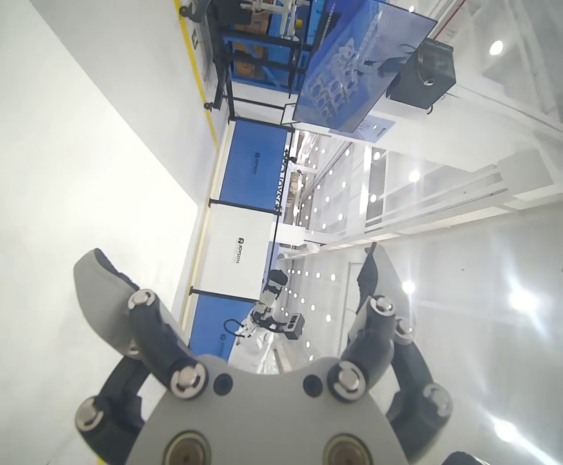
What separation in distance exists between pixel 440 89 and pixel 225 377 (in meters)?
4.04

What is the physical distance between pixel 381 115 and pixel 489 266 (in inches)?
120.08

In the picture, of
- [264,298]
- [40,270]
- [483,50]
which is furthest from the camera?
[483,50]

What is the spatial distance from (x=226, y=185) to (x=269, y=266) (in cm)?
150.5

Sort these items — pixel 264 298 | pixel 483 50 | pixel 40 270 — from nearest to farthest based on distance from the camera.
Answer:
1. pixel 40 270
2. pixel 264 298
3. pixel 483 50

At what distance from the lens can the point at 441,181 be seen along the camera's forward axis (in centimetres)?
395.8

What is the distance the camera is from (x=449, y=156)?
3.36 m

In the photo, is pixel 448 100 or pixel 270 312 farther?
pixel 448 100

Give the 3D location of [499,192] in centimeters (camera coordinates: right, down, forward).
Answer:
(403.9, -76.9, 339.0)

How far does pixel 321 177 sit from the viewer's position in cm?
729.3

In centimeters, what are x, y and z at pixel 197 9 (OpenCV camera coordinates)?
(-53.3, -168.6, 143.6)

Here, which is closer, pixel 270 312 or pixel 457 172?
pixel 270 312

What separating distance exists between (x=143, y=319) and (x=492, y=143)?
5077 millimetres

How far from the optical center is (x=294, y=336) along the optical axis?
0.55m

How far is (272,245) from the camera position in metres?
3.40

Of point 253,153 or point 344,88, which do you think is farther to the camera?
point 253,153

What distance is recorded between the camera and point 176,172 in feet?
6.52

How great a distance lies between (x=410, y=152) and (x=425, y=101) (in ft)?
2.87

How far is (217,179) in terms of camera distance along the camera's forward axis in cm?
351.4

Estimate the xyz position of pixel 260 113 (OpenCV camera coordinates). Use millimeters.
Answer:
(-141, -2060, 3491)

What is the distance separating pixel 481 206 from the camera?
3.43 metres

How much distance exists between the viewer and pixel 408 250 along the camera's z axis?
4.55 meters

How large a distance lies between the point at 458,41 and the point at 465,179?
2328 millimetres
